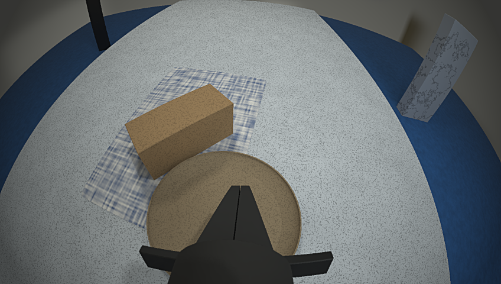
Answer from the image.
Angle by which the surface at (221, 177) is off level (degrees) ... 0
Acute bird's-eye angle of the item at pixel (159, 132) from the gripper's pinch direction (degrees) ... 41
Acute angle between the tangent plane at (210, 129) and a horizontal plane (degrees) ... 90
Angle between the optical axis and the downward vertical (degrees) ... 39
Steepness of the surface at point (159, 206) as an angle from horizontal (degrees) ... 23
